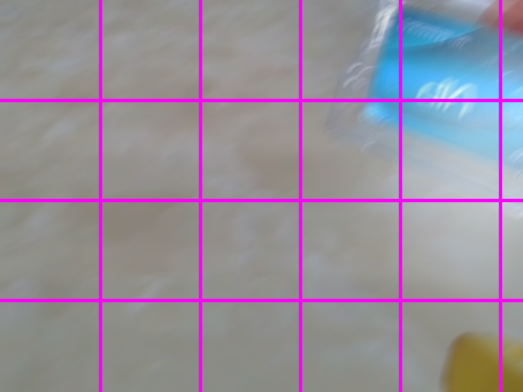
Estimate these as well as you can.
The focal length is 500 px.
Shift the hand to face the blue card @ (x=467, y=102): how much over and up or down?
4 inches right, then 0 inches up
